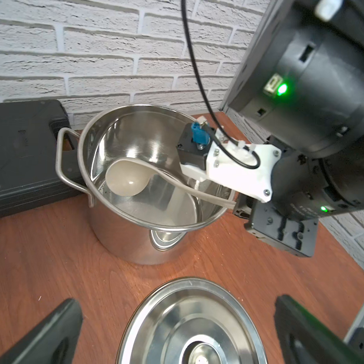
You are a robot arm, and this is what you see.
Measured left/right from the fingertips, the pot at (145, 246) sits 2.1in left.
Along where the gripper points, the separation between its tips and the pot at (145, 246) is 7.4in.
